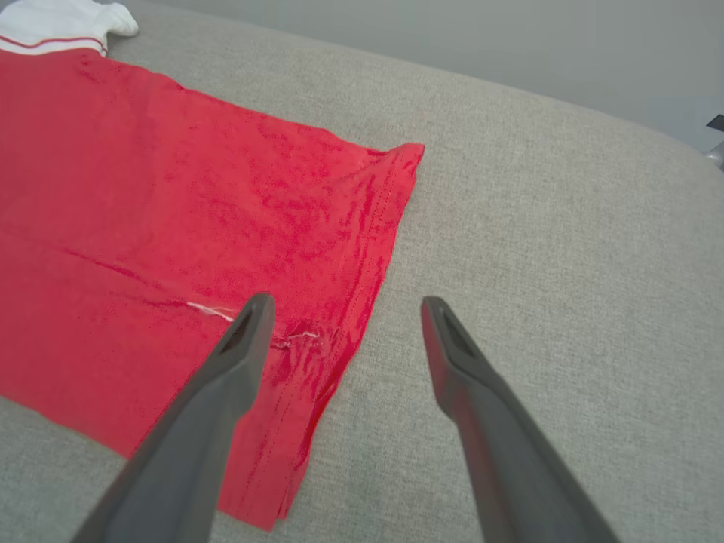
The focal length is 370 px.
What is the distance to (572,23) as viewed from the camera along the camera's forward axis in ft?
1.434

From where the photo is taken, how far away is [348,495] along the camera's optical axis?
0.185 metres

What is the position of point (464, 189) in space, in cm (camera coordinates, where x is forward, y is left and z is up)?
(27.2, -7.3, 5.9)

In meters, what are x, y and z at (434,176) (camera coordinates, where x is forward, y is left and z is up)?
(0.273, -0.052, 0.069)

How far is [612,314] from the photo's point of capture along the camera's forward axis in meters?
0.248

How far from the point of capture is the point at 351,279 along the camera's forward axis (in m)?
0.223

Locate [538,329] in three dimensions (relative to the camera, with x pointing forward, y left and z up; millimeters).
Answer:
(235, -107, -35)

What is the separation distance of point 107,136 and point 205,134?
0.069m

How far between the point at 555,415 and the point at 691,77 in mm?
484

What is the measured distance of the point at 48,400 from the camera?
0.181m

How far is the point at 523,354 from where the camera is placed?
22.6 centimetres

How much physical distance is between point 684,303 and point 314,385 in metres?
0.257

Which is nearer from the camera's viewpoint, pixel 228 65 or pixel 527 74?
pixel 228 65

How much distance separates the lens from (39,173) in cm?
22.8

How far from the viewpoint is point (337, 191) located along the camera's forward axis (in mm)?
244

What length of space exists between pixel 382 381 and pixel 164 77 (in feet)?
0.886

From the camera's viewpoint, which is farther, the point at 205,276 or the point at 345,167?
the point at 345,167

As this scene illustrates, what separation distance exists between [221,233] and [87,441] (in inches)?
5.23

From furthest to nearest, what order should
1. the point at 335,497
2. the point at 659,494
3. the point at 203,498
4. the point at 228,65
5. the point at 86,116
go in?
the point at 228,65
the point at 86,116
the point at 659,494
the point at 335,497
the point at 203,498

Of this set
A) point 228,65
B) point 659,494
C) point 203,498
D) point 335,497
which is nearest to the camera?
point 203,498

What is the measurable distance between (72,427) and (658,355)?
34.3 centimetres

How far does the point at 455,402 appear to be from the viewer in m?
0.082
